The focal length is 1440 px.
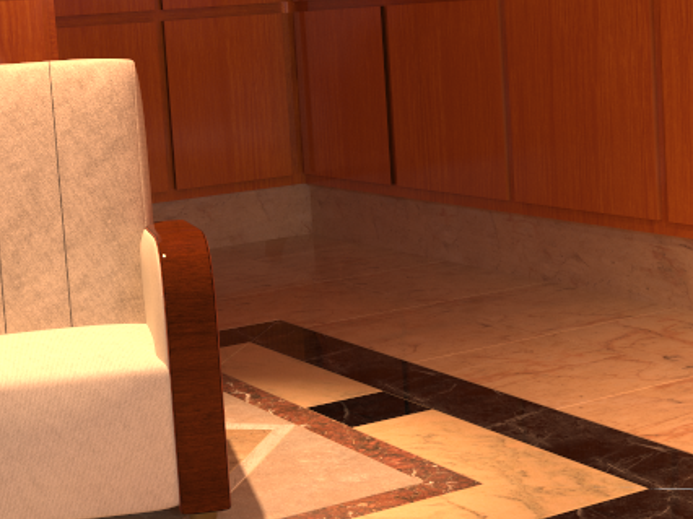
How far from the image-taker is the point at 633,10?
466cm

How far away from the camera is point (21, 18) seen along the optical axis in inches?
147

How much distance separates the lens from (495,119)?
5.38 m

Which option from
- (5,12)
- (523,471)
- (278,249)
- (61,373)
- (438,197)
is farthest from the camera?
(278,249)

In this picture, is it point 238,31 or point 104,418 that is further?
point 238,31

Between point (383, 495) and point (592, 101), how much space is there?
7.15 ft

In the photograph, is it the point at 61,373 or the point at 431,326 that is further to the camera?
the point at 431,326

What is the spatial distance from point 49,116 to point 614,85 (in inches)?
87.7

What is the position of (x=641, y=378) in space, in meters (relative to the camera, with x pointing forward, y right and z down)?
(3.94, 0.79, 0.32)

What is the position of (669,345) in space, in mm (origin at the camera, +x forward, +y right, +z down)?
(4277, 942, 249)

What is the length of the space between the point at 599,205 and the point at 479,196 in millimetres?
696

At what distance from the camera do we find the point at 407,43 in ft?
19.1

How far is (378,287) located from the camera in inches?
213

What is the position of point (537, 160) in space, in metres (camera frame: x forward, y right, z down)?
(5.20, 0.69, -0.36)

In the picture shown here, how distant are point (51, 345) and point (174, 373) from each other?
29 cm

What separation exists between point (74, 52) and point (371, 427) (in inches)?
119

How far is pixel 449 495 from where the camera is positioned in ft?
10.2

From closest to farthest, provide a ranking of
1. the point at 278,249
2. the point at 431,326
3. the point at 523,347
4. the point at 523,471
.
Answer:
the point at 523,471 → the point at 523,347 → the point at 431,326 → the point at 278,249

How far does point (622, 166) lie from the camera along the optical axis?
482 centimetres

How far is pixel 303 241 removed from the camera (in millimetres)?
6598

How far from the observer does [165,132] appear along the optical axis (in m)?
6.36

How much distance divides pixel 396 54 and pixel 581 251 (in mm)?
1268

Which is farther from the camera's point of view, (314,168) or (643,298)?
(314,168)
